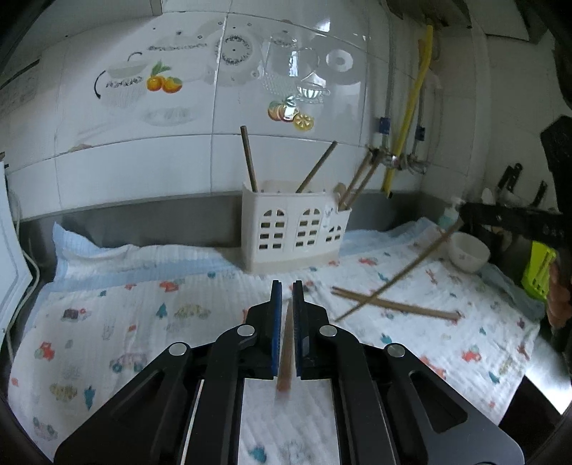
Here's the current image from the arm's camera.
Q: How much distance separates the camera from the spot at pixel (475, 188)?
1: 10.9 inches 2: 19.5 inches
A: 2
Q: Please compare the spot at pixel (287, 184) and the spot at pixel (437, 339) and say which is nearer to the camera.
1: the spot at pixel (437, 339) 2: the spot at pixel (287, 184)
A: 1
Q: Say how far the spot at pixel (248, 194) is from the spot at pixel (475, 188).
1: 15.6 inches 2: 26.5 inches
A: 2
